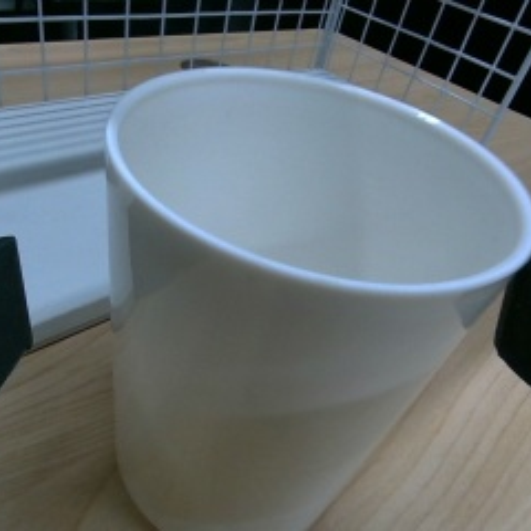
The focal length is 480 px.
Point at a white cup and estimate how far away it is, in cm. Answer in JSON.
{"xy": [324, 226], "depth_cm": 12.6}
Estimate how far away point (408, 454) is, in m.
0.158
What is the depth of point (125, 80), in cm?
33.6
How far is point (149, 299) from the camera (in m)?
0.074
